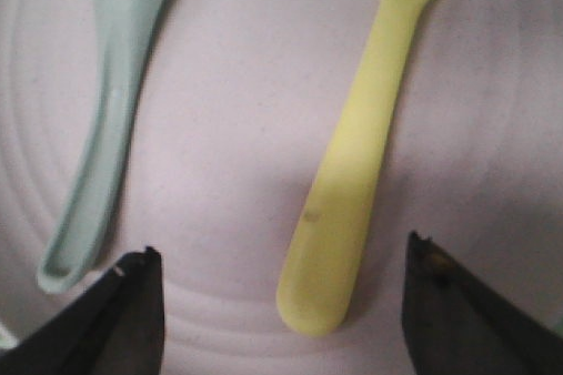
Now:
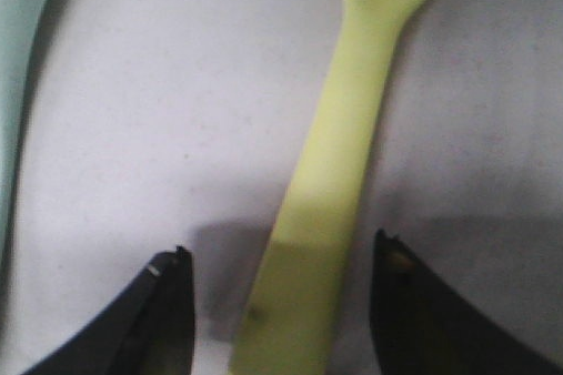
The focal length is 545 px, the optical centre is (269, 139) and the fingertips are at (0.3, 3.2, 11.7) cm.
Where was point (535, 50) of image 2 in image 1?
[518, 44]
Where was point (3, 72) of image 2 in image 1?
[133, 39]
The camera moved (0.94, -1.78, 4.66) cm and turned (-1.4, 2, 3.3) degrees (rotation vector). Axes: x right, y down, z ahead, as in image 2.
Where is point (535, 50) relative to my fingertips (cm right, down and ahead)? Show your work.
In image 1: (518, 44)
Lens distortion: small
Corrected for the turn = (518, 44) rotated by (1.4, -2, -3.3) degrees = (490, 18)
Parallax in x = 490 − 535 = -45 px
Pixels from centre = 490 − 269 = 221 px
Depth = (focal length × move right − pixels from centre × move ahead) ÷ parallax = (545 × 0.94 − 221 × 4.66) ÷ (-45) = (512.3 − 1029.86) ÷ (-45) = -517.56 ÷ (-45) = 11.5 cm
Right of the camera = (x − centre x) × depth ÷ focal length = (535 − 269) × 11.5 ÷ 545 = 5.6 cm
Down from the camera = (y − centre y) × depth ÷ focal length = (50 − 139) × 11.5 ÷ 545 = -1.9 cm
Offset = (right, down, depth) − fingertips = (5.6, -1.9, 11.5) − (0.3, 3.2, 11.7) = (5.3, -5.1, -0.2) cm
If I closed now, would that point be between the fingertips? no
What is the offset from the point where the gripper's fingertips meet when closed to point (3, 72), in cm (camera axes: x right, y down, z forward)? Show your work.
In image 1: (133, 39)
Lens distortion: small
Corrected for the turn = (133, 39) rotated by (1.4, -2, -3.3) degrees = (106, 33)
Parallax in x = 106 − 3 = 103 px
Pixels from centre = 106 − 269 = -163 px
Depth = (focal length × move right − pixels from centre × move ahead) ÷ parallax = (545 × 0.94 − (-163) × 4.66) ÷ 103 = (512.3 − (-759.58)) ÷ 103 = 1271.88 ÷ 103 = 12.3 cm
Right of the camera = (x − centre x) × depth ÷ focal length = (3 − 269) × 12.3 ÷ 545 = -6.0 cm
Down from the camera = (y − centre y) × depth ÷ focal length = (72 − 139) × 12.3 ÷ 545 = -1.5 cm
Offset = (right, down, depth) − fingertips = (-6.0, -1.5, 12.3) − (0.3, 3.2, 11.7) = (-6.3, -4.7, 0.6) cm
If I closed now, would that point be between the fingertips? no
